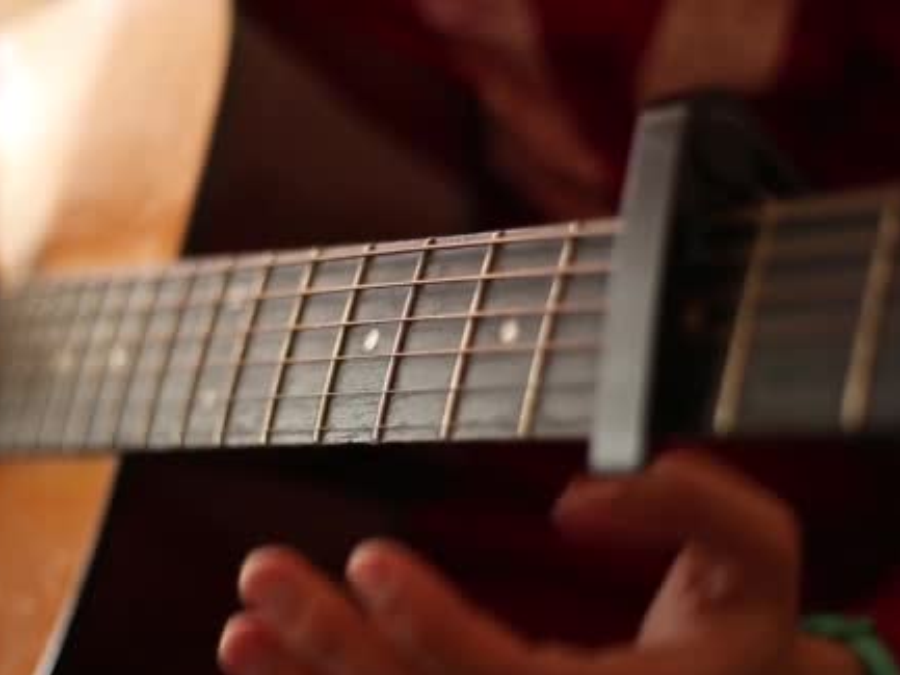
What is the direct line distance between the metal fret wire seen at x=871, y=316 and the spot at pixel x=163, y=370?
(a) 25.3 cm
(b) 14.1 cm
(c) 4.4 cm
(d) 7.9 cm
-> (a)
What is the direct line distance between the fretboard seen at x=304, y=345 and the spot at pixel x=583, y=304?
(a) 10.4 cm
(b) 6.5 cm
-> (a)
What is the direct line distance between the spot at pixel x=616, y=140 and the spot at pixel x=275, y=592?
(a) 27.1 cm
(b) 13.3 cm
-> (a)
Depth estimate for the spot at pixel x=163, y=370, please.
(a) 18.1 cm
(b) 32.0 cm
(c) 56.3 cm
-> (c)
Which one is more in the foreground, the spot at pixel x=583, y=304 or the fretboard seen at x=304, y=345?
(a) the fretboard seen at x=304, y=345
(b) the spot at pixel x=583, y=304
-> (b)
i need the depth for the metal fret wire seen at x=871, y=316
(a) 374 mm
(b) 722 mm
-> (a)
